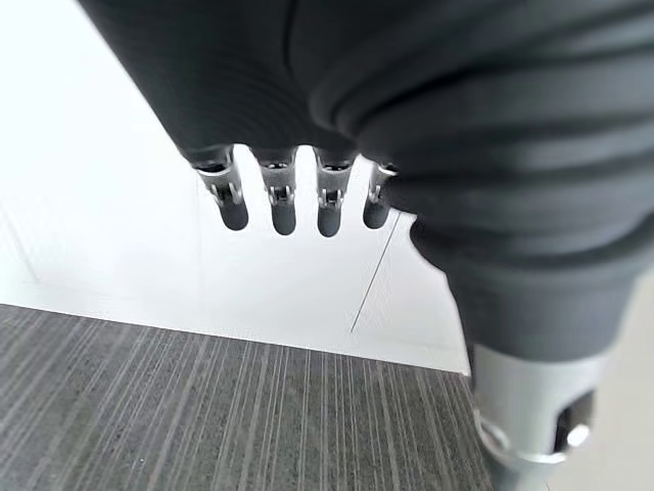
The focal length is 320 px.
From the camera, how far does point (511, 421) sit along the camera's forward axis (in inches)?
2.58

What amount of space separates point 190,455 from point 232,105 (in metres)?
0.708

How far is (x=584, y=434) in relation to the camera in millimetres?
61

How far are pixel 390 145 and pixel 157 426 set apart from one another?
756mm

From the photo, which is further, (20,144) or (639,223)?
(20,144)

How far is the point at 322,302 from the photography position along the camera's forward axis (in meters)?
0.763

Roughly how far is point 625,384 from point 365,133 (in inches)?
26.17

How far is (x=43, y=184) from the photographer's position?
2.014ft

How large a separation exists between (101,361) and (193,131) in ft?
2.700

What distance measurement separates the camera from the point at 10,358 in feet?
2.165

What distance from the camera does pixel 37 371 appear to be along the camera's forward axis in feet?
2.152

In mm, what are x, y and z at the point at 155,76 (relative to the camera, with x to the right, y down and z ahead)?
(-37, -40, 67)

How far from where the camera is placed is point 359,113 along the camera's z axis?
0.203 feet

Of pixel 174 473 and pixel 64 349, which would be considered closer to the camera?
pixel 174 473

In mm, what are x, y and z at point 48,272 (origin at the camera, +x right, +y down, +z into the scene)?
(-671, 14, 747)

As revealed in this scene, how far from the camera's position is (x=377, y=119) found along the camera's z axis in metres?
0.060

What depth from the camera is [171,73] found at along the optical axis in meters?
0.066

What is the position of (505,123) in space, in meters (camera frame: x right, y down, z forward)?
(0.026, -0.021, 0.047)

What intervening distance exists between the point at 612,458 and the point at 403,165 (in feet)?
2.260

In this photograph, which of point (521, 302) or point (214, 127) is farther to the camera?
point (214, 127)

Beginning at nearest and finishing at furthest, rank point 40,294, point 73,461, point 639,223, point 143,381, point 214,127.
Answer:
point 639,223 < point 214,127 < point 73,461 < point 143,381 < point 40,294

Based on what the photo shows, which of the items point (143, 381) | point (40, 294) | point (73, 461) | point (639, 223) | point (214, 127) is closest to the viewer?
point (639, 223)

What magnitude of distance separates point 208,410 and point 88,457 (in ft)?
0.688
